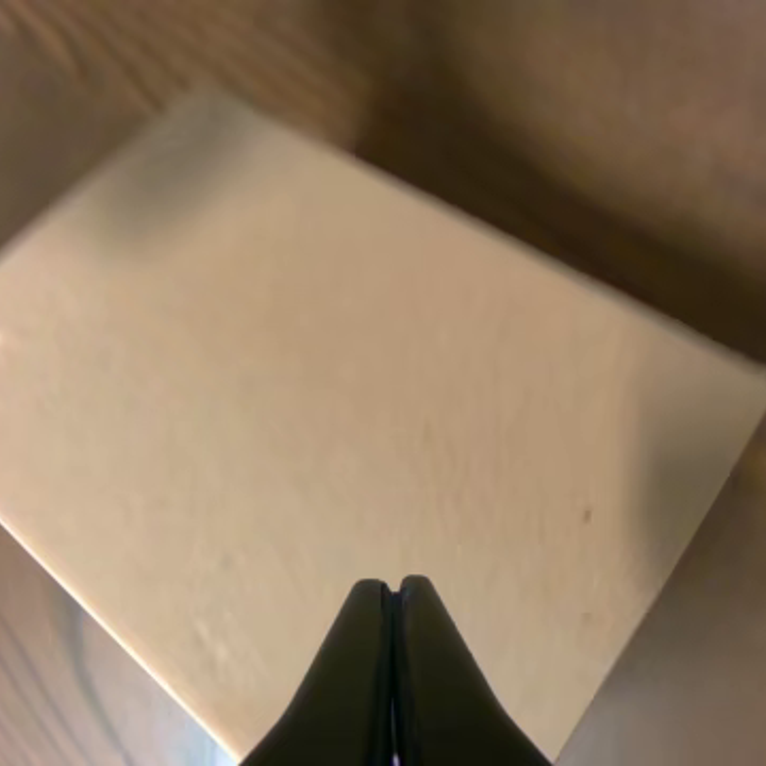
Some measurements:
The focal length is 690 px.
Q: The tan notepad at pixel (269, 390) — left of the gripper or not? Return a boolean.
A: True
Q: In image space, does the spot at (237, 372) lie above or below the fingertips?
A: In the picture, the spot at (237, 372) is above the fingertips.
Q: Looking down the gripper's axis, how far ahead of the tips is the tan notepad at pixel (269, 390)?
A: Around 9.4 cm to go.
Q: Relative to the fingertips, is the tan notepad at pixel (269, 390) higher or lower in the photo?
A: In the photo, the tan notepad at pixel (269, 390) appears higher than the fingertips.
